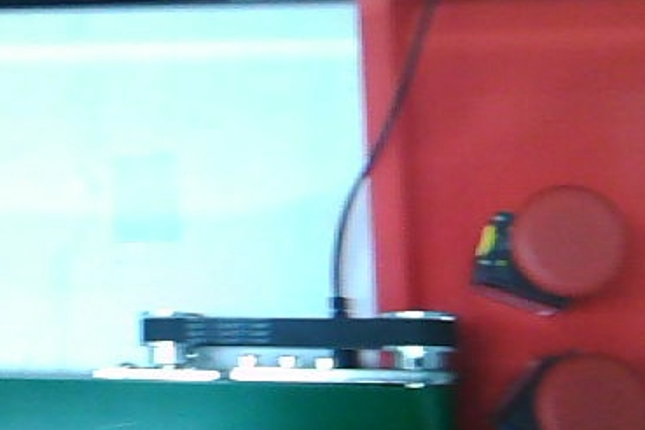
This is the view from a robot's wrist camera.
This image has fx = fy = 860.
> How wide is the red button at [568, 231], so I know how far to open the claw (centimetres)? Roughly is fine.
4 centimetres
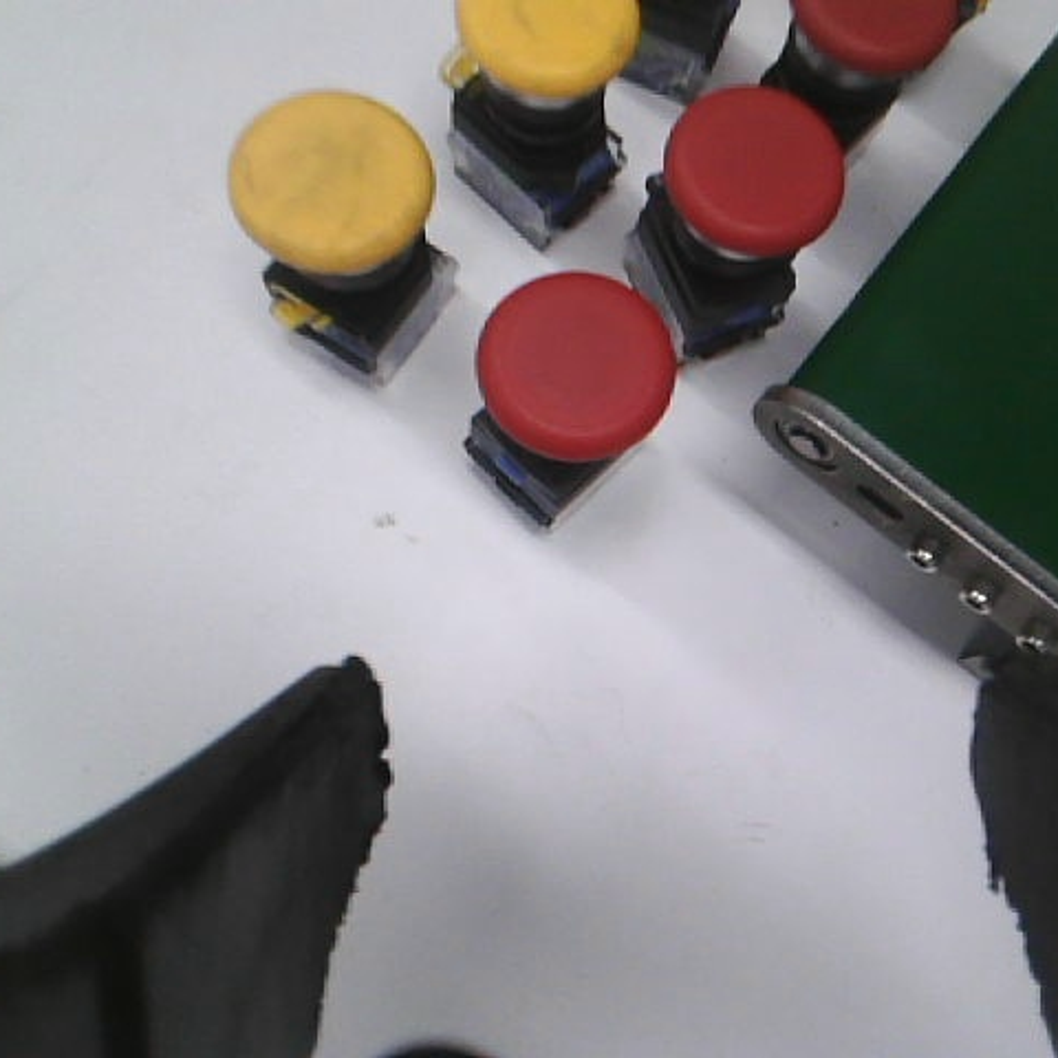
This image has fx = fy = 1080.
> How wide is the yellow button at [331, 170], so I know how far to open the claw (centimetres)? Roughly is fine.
4 centimetres
